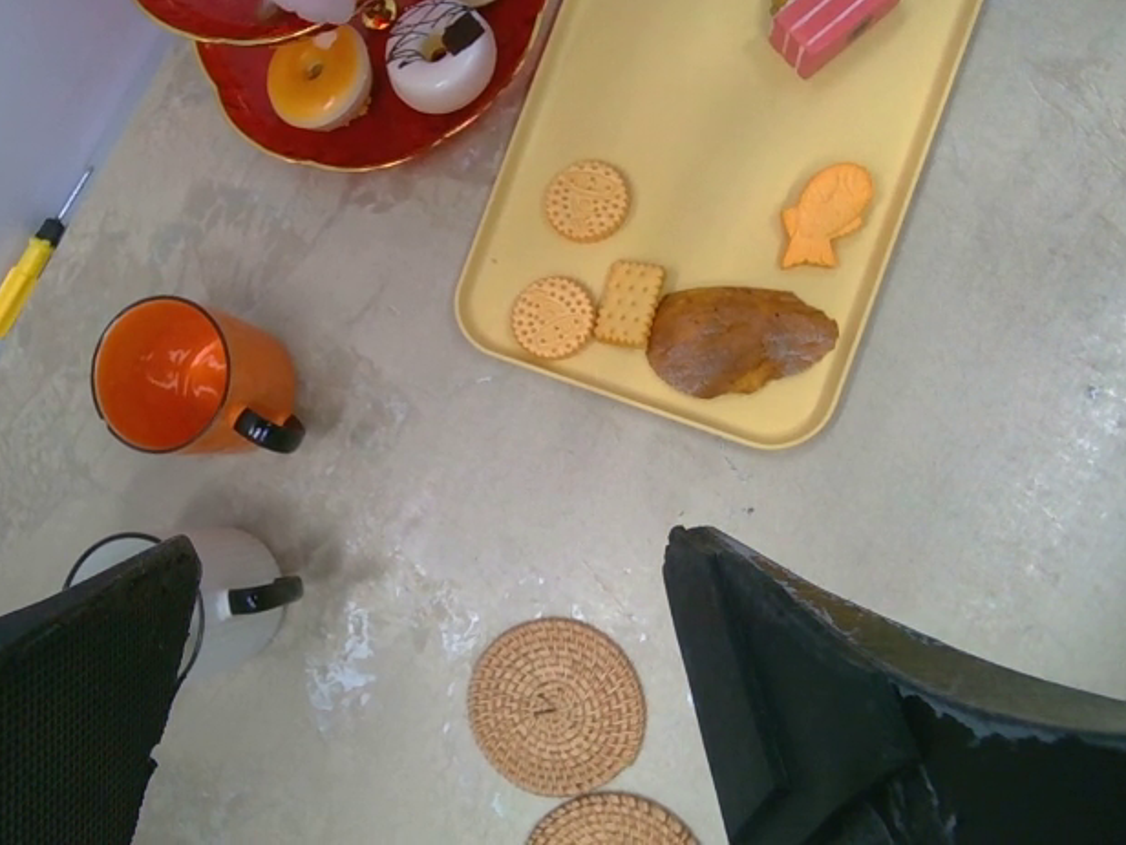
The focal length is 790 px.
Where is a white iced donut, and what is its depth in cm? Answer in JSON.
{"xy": [443, 39], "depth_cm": 45.7}
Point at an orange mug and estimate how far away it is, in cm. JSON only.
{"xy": [191, 370], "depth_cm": 48.9}
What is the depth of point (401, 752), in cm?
46.5
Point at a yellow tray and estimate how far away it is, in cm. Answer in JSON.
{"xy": [669, 96], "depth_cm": 45.7}
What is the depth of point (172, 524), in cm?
51.5
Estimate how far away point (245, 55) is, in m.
0.498
